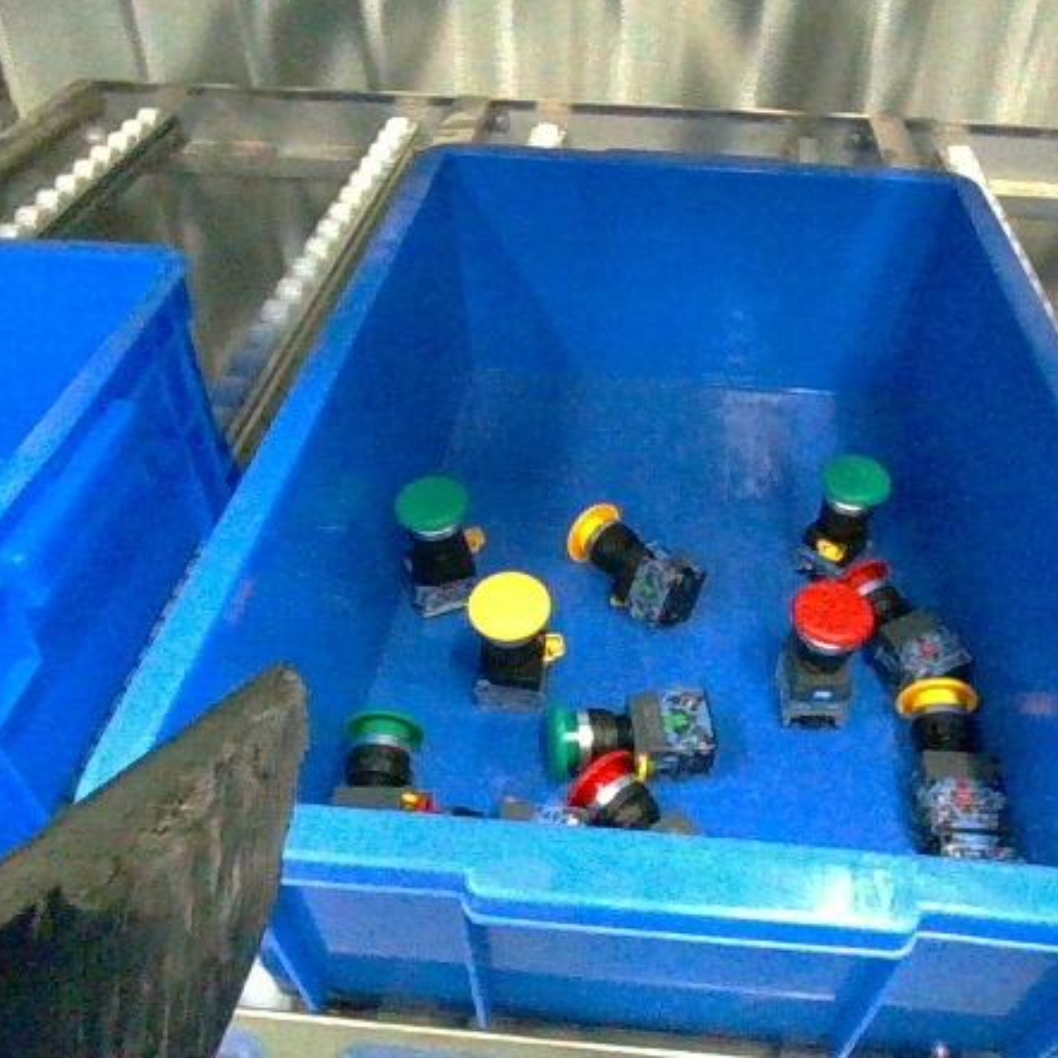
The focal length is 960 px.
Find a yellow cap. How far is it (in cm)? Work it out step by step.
Position in the image: (506, 604)
Edges: (467, 607), (549, 607)
Size in the image = 549 - 467 = 82 px
Real size: about 3.8 cm
Distance = focal length * real size / size in the image = 960 * 3.8 / 82 = 44.5 cm
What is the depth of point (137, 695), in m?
0.29
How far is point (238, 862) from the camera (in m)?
0.08
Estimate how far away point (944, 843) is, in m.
0.42
